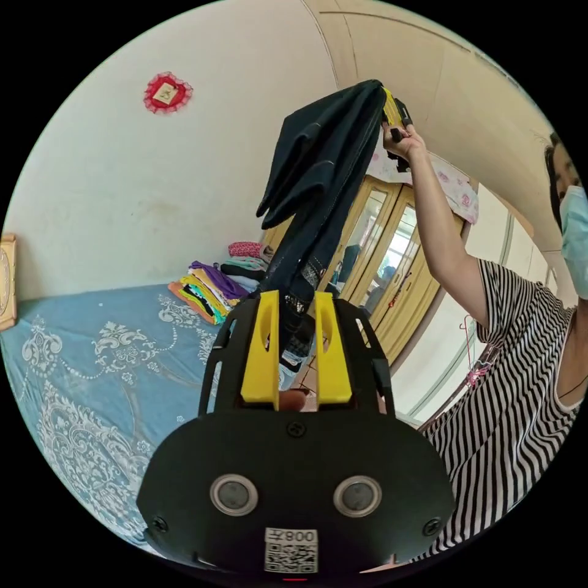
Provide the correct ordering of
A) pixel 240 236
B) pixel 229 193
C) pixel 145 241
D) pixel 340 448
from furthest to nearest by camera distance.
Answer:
pixel 240 236
pixel 229 193
pixel 145 241
pixel 340 448

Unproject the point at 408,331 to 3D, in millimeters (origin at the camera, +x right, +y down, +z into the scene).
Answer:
(1124, 320, 1497)

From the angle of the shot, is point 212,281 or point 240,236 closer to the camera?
point 212,281

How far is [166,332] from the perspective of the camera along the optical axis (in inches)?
26.81

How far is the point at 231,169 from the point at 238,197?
251 mm

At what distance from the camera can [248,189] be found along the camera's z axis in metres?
1.280

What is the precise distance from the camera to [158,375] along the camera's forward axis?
0.473 meters

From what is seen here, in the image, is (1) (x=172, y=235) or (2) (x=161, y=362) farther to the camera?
(1) (x=172, y=235)

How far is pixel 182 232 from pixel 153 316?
60.2 centimetres

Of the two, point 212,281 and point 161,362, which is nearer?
point 161,362

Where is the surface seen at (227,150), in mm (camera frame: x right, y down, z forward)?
(-490, -1065, 900)

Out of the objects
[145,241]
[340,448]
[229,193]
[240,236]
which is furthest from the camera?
[240,236]

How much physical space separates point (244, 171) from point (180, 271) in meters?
0.931

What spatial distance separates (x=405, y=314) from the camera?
1.483m

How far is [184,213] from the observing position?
0.909m

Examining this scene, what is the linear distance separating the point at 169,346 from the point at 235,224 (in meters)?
1.148

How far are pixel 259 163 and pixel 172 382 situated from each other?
5.422 ft

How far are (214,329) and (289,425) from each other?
947 millimetres

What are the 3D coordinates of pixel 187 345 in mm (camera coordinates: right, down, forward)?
(-497, 210, 680)

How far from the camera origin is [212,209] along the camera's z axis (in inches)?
42.96

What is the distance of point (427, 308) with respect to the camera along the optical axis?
1.376 m

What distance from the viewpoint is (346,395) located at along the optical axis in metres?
0.062

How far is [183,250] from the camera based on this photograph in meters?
1.041
